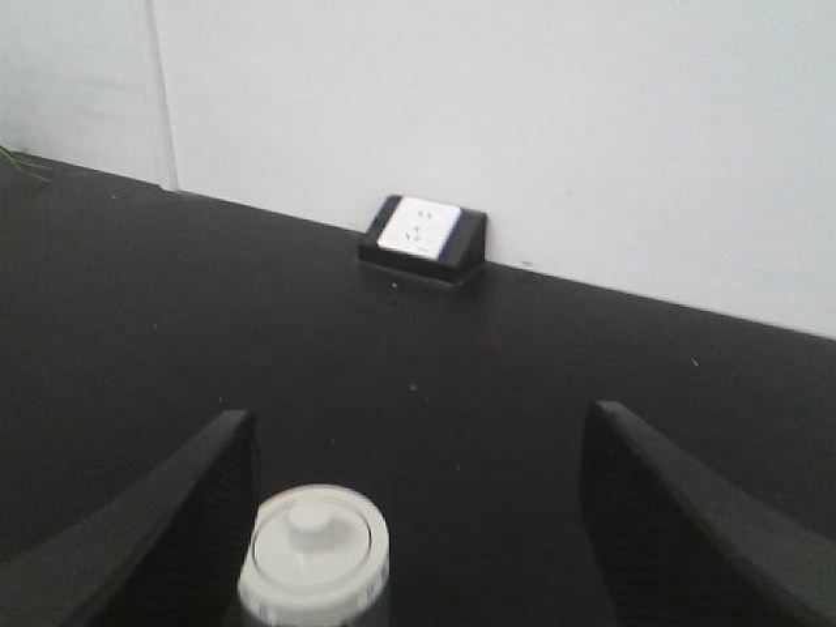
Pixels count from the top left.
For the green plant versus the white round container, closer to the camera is the white round container.
